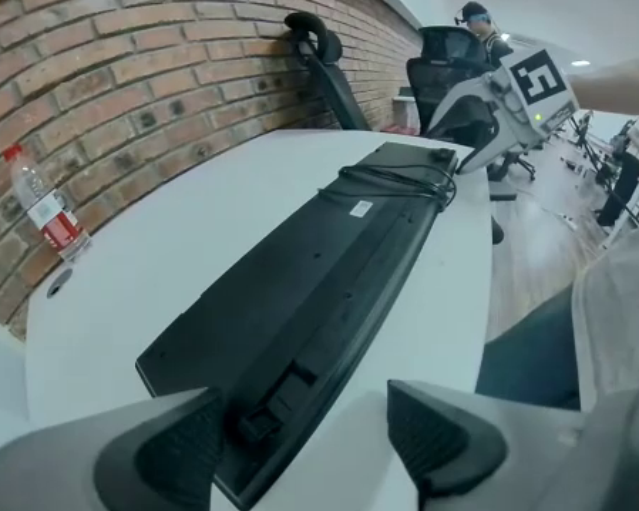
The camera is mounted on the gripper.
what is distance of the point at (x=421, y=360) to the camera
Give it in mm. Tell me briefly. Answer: Roughly 122 mm from the viewpoint.
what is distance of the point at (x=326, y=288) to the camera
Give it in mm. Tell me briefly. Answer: Roughly 121 mm from the viewpoint.
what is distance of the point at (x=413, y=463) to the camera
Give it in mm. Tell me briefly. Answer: Roughly 55 mm from the viewpoint.
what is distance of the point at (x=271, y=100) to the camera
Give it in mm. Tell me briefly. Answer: Roughly 613 mm from the viewpoint.
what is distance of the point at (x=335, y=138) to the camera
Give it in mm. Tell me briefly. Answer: Roughly 496 mm from the viewpoint.
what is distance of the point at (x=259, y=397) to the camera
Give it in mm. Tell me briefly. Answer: Roughly 86 mm from the viewpoint.
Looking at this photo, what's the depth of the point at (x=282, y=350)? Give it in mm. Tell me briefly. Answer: Roughly 100 mm from the viewpoint.
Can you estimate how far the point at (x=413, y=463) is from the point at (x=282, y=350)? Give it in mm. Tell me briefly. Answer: 76 mm
